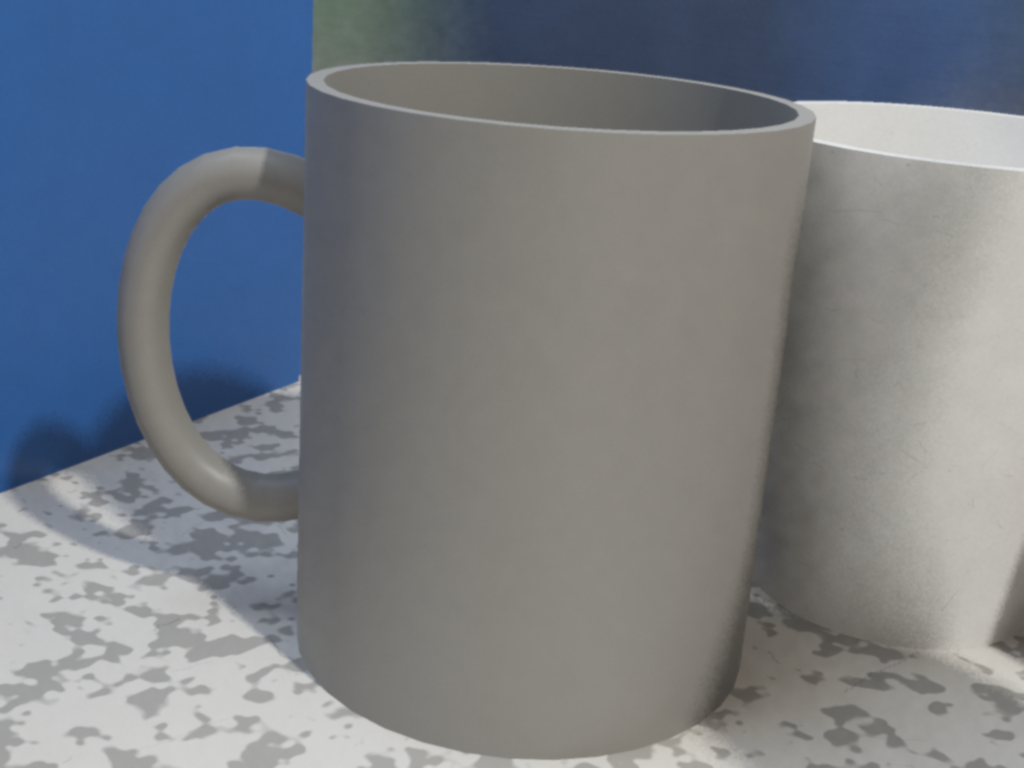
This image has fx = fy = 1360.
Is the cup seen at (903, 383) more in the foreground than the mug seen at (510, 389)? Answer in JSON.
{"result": false}
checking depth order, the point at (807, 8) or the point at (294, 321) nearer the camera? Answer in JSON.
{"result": "point at (294, 321)"}
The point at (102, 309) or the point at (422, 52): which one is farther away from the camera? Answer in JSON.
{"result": "point at (422, 52)"}
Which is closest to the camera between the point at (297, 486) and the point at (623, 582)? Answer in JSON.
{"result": "point at (623, 582)"}
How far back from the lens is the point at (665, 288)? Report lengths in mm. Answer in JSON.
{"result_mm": 215}
